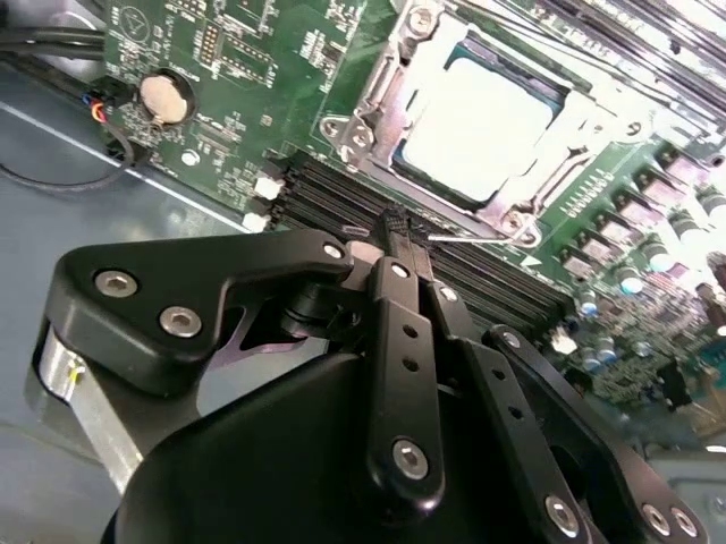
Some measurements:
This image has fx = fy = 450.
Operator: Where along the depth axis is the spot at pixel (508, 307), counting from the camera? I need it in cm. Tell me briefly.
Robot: Along the camera's viewing axis, the spot at pixel (508, 307) is 21.3 centimetres out.
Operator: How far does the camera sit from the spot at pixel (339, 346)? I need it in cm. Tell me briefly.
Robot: The spot at pixel (339, 346) appears at a camera distance of 10.8 centimetres.
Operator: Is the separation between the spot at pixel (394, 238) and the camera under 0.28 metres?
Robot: yep
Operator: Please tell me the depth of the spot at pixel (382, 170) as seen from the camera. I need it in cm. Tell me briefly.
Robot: The distance from the camera to the spot at pixel (382, 170) is 18.1 centimetres.
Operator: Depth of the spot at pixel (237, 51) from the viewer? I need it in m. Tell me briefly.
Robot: The spot at pixel (237, 51) is at a depth of 0.169 metres.
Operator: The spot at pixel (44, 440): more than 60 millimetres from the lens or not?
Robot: yep
